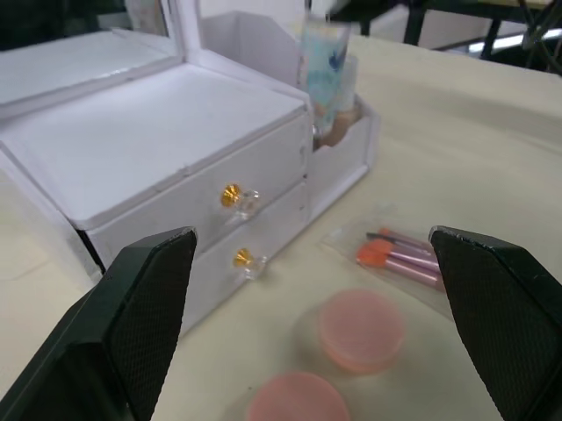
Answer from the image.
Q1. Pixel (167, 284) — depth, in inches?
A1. 3.1 inches

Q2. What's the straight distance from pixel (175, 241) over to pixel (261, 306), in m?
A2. 0.175 meters

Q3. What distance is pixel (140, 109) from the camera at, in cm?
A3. 23.0 centimeters

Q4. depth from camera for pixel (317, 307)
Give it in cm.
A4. 24.7 centimeters

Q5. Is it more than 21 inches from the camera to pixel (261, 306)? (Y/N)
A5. N

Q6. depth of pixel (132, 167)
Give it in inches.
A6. 6.8 inches

